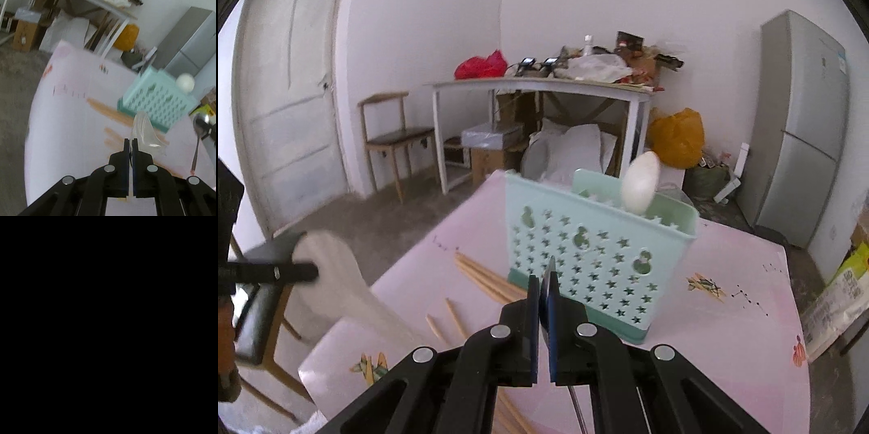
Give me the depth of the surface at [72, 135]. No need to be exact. approx. 9 in
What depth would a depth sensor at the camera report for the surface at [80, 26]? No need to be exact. approx. 50 in
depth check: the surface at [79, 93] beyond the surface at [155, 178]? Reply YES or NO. YES
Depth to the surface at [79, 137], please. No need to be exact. approx. 9 in
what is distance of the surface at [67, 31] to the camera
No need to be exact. approx. 49 in
